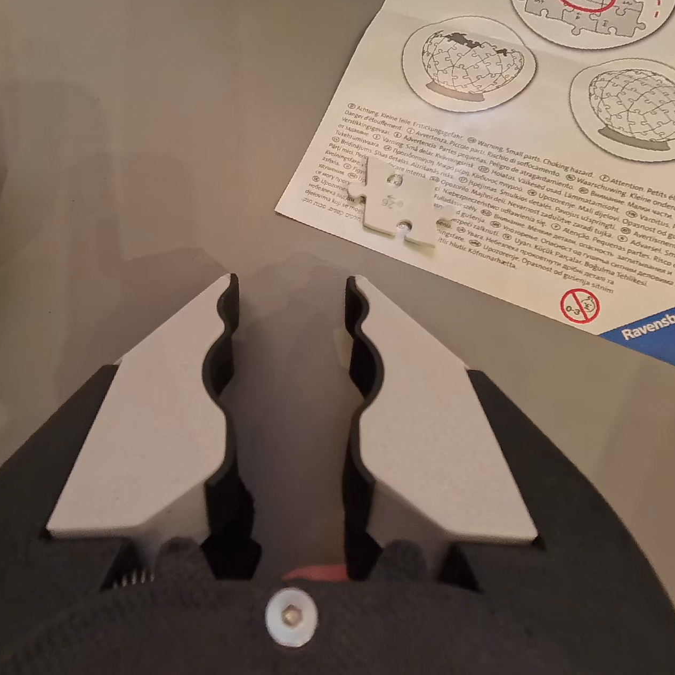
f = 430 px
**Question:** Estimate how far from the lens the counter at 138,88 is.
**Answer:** approximately 17.6 centimetres

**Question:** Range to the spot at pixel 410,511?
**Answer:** approximately 6.8 centimetres

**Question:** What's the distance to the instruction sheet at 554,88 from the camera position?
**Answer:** approximately 17.3 centimetres

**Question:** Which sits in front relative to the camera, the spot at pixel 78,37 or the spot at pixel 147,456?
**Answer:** the spot at pixel 147,456

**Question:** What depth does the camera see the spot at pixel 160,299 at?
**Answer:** approximately 15.6 centimetres

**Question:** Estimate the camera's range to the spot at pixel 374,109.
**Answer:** approximately 17.3 centimetres

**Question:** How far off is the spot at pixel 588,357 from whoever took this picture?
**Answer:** approximately 15.1 centimetres

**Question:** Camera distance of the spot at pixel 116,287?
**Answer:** approximately 15.6 centimetres

